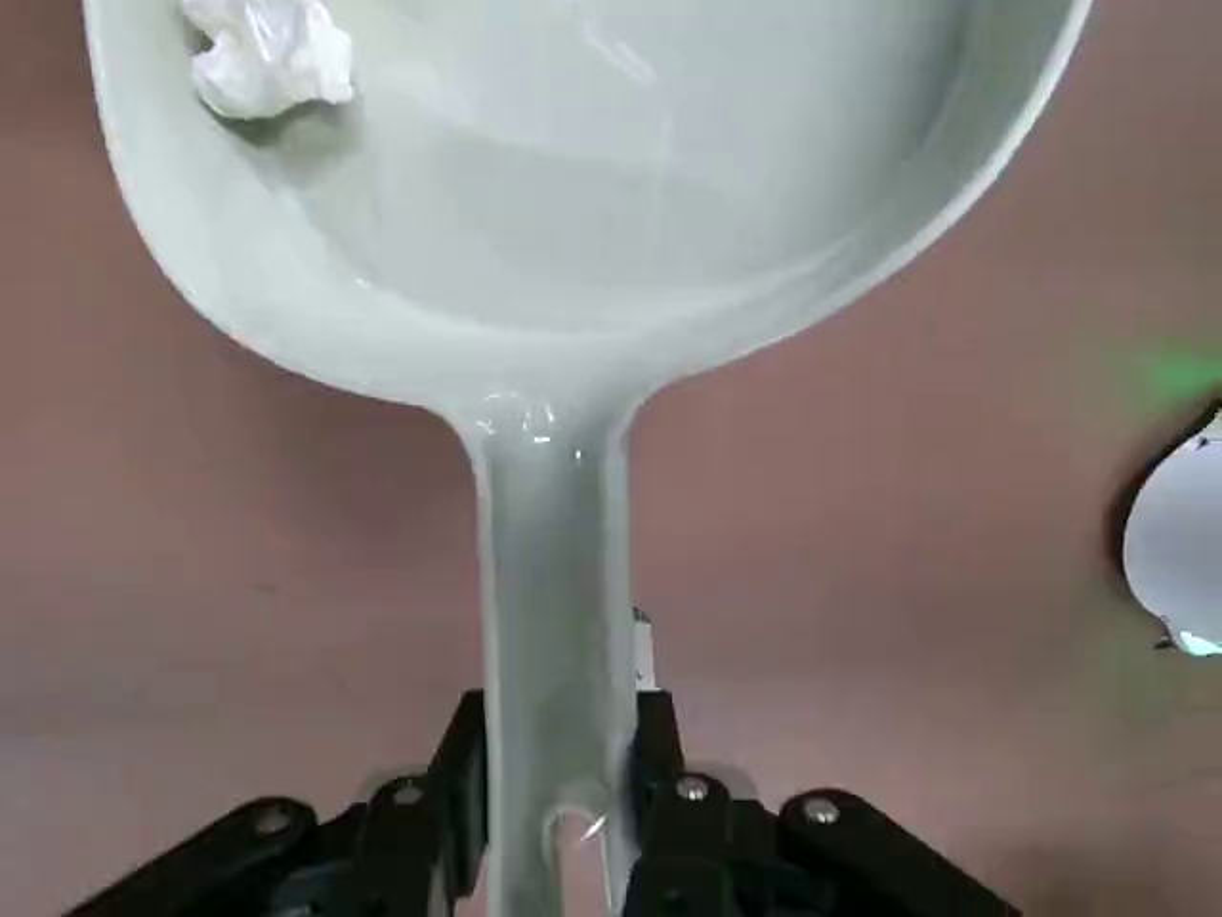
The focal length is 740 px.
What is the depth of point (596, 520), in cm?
14.0
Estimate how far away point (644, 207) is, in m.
0.191
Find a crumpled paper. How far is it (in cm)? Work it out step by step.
Position in the image: (272, 54)
Edges: (193, 61), (352, 61)
Apparent size = 352 - 193 = 159 px
True size ≈ 3.8 cm
Distance = focal length · true size / apparent size = 740 · 3.8 / 159 = 17.7 cm
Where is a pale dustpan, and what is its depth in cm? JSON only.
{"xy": [573, 289], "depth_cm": 19.2}
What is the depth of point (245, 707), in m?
0.444
